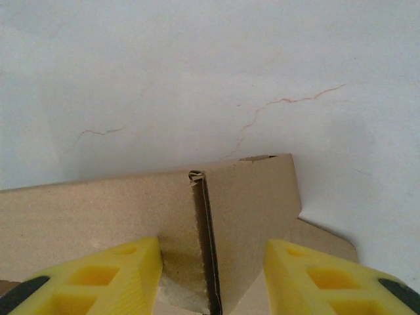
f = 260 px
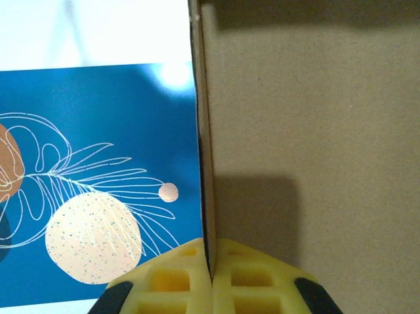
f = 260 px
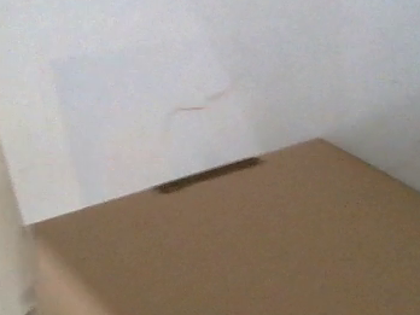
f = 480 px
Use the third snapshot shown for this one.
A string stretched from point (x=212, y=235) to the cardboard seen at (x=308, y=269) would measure 3.6 cm.
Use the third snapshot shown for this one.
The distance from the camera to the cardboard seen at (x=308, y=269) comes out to 15.9 cm.
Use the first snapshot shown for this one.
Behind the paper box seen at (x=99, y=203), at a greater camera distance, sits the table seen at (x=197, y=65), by 13.0 cm.
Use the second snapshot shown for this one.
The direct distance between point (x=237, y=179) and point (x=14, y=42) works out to 50.3 cm.
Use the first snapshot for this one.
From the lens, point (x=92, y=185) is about 12.3 cm away.
